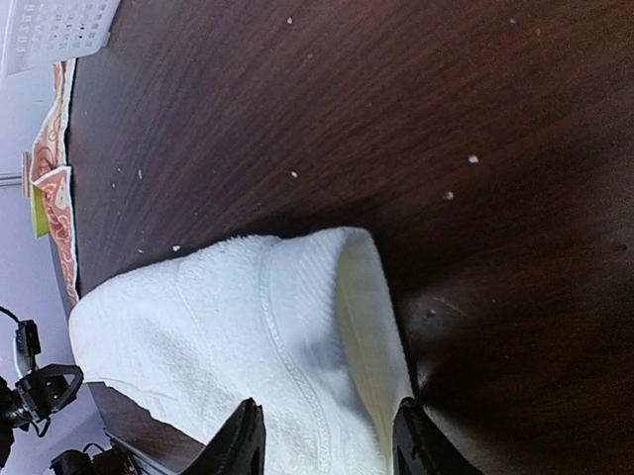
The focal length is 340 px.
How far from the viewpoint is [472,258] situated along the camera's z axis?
0.272 feet

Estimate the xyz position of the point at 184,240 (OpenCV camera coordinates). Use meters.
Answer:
(-0.075, 0.003, 0.173)

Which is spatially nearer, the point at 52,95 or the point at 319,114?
the point at 319,114

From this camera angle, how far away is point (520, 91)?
0.224 ft

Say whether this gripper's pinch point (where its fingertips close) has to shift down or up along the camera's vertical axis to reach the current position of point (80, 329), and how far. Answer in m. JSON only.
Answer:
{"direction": "down", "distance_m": 0.062}

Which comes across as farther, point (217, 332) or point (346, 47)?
point (217, 332)

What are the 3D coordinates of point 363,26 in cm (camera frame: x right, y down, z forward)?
(1.3, -6.6, 9.2)

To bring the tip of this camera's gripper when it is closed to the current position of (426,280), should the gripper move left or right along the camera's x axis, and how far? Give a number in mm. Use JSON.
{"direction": "right", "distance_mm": 28}

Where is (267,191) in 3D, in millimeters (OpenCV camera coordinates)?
(-21, -17, 127)

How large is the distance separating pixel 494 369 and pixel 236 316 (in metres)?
0.10

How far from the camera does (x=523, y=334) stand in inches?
2.97

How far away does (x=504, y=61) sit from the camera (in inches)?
2.72

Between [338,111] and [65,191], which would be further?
[65,191]

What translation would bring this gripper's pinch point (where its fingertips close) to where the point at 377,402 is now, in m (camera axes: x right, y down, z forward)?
(0.016, -0.001, 0.005)

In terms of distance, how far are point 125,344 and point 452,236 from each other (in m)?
0.28

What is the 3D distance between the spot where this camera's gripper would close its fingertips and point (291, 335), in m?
0.03

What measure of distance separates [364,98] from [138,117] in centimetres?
18.1

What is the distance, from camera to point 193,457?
234 mm

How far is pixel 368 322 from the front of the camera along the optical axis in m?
0.10

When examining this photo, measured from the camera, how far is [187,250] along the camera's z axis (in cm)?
17.3

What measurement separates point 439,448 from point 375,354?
39 millimetres

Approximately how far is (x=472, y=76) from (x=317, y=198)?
63 millimetres

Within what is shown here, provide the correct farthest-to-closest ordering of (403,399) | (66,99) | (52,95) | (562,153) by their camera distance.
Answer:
(52,95), (66,99), (403,399), (562,153)

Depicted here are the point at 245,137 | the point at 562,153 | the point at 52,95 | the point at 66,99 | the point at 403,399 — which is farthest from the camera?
the point at 52,95

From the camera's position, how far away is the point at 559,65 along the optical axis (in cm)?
6.1

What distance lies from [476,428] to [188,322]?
0.14m

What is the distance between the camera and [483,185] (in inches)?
3.09
